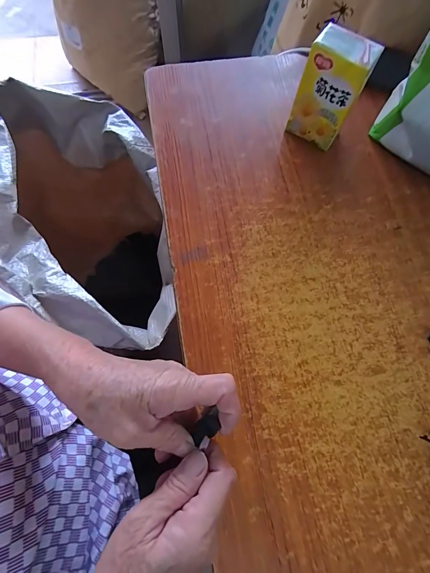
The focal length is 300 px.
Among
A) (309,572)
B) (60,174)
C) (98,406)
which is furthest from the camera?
(60,174)

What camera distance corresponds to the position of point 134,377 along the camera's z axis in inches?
8.38

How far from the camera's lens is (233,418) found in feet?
0.711

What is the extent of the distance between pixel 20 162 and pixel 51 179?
60mm

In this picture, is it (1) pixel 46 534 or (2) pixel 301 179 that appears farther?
(2) pixel 301 179

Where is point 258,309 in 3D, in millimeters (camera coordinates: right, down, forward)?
(47, 25, 325)

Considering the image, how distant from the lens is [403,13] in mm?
457

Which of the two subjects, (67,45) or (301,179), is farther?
(67,45)

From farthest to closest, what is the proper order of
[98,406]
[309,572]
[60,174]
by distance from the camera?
[60,174]
[309,572]
[98,406]

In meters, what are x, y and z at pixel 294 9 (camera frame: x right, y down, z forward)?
(0.147, -0.511, 0.549)

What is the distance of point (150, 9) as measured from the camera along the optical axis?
91.2 cm

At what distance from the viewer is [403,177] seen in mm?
382

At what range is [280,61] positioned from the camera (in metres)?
0.433

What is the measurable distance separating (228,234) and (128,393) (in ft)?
0.699

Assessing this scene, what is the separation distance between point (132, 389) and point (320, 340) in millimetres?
201

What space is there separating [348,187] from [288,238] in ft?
0.356

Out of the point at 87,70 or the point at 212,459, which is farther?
the point at 87,70

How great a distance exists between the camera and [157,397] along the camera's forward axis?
0.676 ft

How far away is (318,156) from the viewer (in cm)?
39.0

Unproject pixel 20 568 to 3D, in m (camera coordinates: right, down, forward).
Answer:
(-0.152, 0.221, 0.233)

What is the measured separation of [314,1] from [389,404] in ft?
2.120

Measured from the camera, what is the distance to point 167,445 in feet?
0.727

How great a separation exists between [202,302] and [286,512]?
8.23 inches
